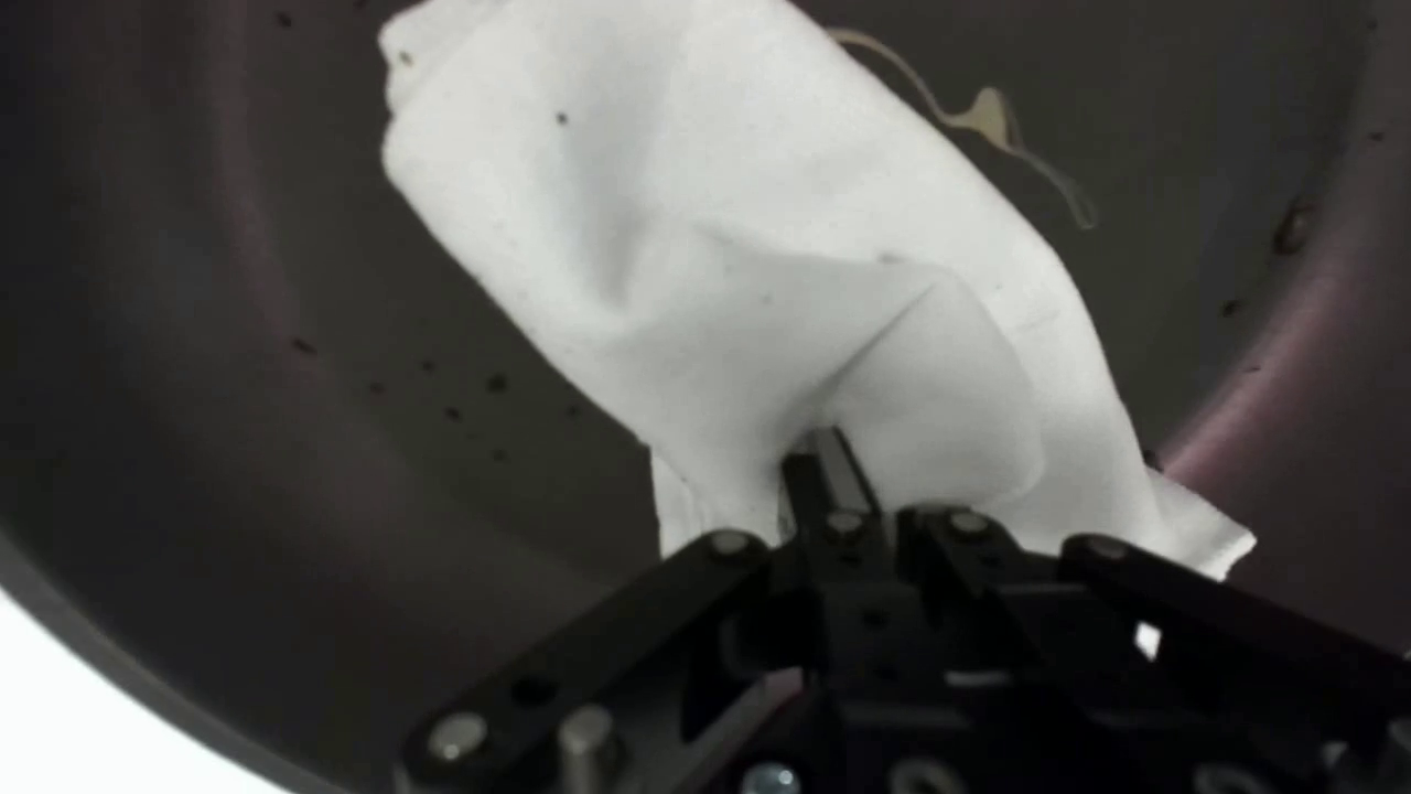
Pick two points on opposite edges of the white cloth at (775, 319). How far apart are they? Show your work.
Actual span ≈ 8.1 cm
Edge pixels: (629, 427), (977, 172)
Apparent span = √((977 − 629)² + (427 − 172)²) = 431 px
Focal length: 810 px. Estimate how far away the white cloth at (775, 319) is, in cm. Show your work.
Depth = focal length × actual span ÷ apparent span = 810 × 8.1 ÷ 431 = 15.2 cm
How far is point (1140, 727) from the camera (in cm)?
7.9
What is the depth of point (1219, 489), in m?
0.203
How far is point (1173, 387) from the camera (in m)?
0.201
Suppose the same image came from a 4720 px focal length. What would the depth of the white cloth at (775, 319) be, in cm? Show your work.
Depth = focal length × actual span ÷ apparent span = 4720 × 8.1 ÷ 431 = 88.7 cm
